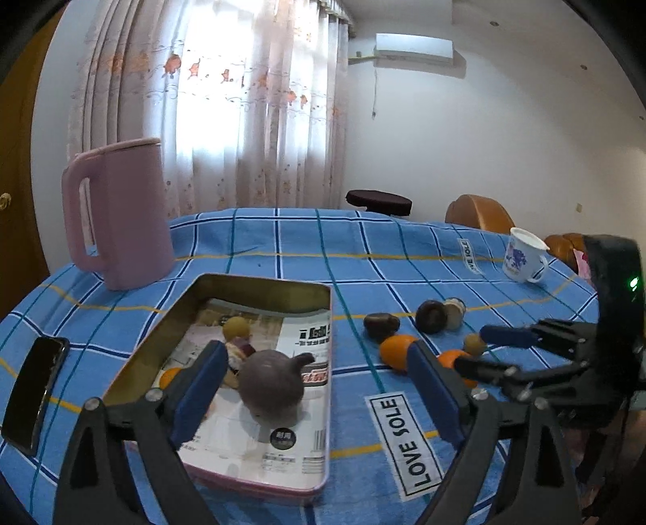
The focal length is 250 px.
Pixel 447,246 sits 0.45 m from the camera.
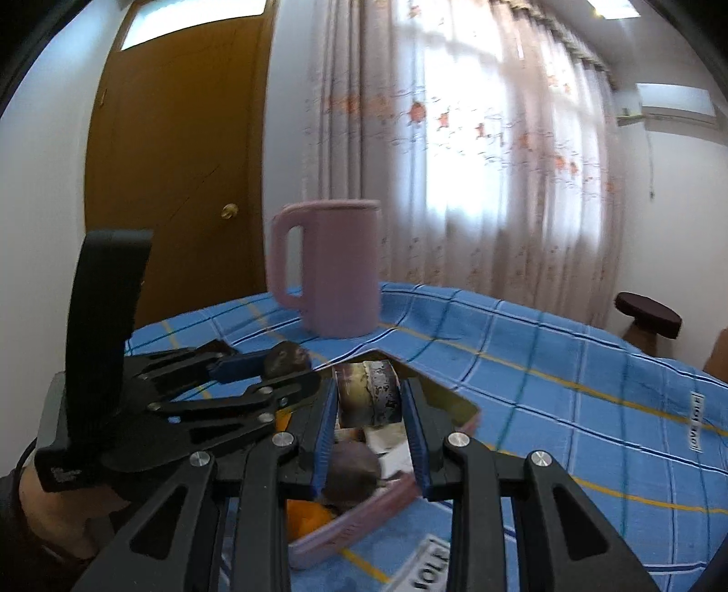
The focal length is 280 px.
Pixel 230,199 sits 0.91 m from the camera.
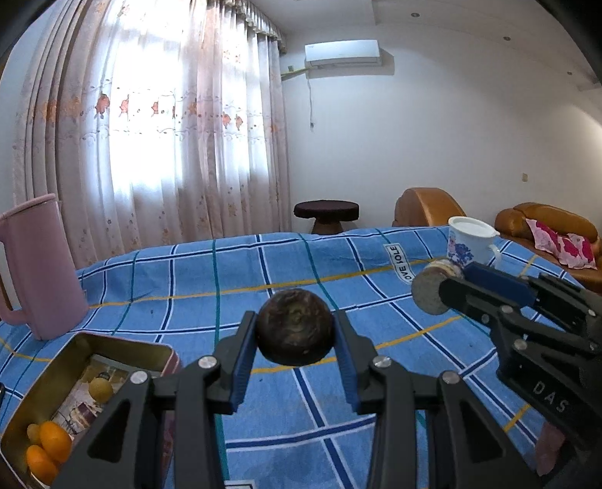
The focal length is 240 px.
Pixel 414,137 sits 2.08 m from the camera.
